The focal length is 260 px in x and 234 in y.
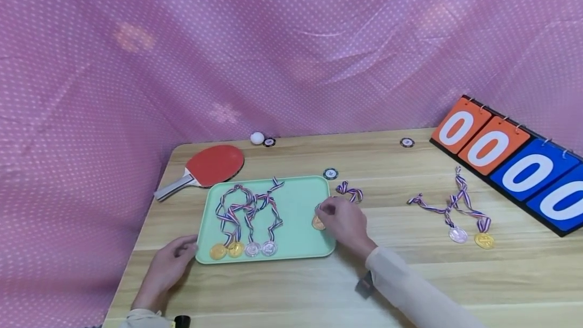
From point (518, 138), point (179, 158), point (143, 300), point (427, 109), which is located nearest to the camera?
point (143, 300)

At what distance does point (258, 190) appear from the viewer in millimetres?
660

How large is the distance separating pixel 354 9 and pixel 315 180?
417 millimetres

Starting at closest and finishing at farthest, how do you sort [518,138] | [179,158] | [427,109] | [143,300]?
[143,300], [518,138], [427,109], [179,158]

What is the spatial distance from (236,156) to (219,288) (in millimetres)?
367

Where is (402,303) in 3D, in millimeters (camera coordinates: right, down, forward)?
(176, 244, 399)

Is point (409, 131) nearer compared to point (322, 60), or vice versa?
point (322, 60)

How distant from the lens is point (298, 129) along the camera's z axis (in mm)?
762

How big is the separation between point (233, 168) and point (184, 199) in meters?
0.148

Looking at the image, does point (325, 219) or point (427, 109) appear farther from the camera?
point (427, 109)

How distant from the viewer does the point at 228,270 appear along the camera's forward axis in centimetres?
56.1

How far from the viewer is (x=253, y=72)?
587 millimetres

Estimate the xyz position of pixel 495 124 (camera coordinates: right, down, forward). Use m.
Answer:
(0.456, -0.097, 0.548)

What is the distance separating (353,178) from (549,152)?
0.397 meters

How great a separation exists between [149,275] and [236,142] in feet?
1.440

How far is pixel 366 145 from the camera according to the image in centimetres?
73.0

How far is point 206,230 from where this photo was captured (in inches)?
23.91

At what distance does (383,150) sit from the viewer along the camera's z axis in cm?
70.9

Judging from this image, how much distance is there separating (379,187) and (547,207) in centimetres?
34.1

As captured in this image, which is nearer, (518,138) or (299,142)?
(518,138)

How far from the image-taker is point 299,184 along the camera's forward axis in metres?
0.657

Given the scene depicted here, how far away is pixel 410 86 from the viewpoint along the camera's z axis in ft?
2.003

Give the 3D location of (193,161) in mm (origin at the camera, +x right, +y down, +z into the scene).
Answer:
(-279, -8, 756)
